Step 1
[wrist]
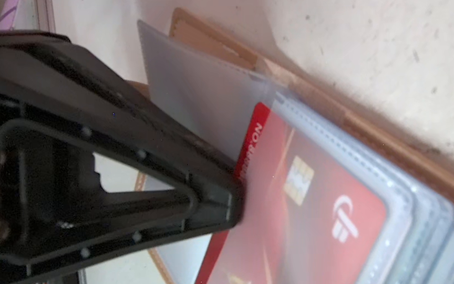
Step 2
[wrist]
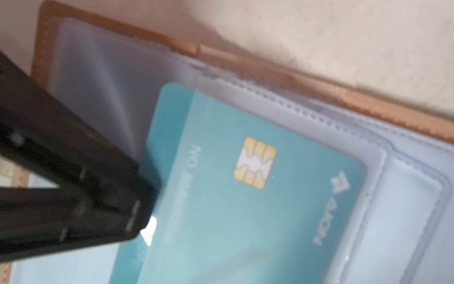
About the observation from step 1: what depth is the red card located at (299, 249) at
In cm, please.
About 10.0 cm.

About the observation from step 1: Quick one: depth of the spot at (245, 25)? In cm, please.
About 14.0 cm.

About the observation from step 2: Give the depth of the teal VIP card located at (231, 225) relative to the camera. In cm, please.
About 9.8 cm.

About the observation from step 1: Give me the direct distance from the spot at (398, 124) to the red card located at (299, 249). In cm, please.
About 4.1 cm.

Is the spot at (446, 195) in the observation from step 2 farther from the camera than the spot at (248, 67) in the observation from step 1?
Nope.

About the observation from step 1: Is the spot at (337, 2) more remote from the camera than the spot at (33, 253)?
Nope.

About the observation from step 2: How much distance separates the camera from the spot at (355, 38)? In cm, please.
About 9.1 cm.

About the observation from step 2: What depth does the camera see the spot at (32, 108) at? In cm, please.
About 9.2 cm.

